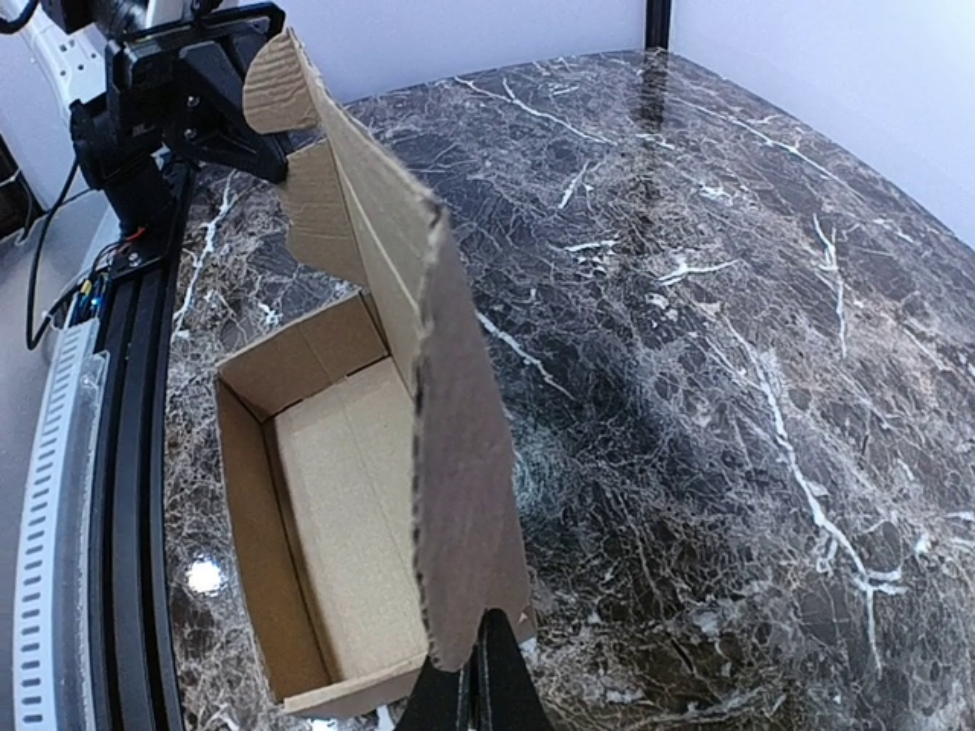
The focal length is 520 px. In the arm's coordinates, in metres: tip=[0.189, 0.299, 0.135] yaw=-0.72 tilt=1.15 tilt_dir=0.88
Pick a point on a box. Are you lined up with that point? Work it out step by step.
Box: pixel (367, 440)
Where the gripper would land if it went straight down: (475, 632)
Gap right in the picture ≈ -0.066 m
Gap up in the picture ≈ 0.125 m
Picture right, in the arm's axes = (cos(yaw), sin(yaw)) = (cos(-0.72), sin(-0.72)) = (0.752, -0.659)
Picture up, in the arm's axes = (-sin(yaw), cos(yaw)) = (0.659, 0.752)
Move = gap right × picture right + gap up × picture up = -0.066 × (0.752, -0.659) + 0.125 × (0.659, 0.752) = (0.033, 0.137) m
New position = tip + move = (0.189, 0.299) + (0.033, 0.137) = (0.222, 0.436) m
Length of the move = √(0.033² + 0.137²) = 0.141 m
Lined up (within 0.02 m)? 0.141 ≥ 0.02, so no
